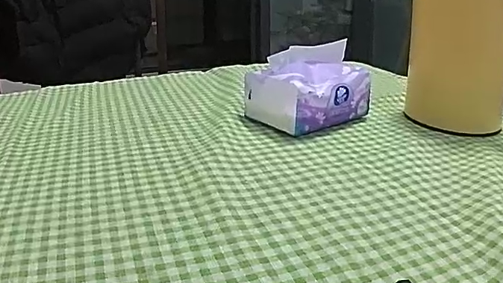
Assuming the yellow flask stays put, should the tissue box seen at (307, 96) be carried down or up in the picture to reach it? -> Up.
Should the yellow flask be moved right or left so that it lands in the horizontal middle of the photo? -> Left.
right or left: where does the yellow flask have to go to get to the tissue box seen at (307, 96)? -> Left.
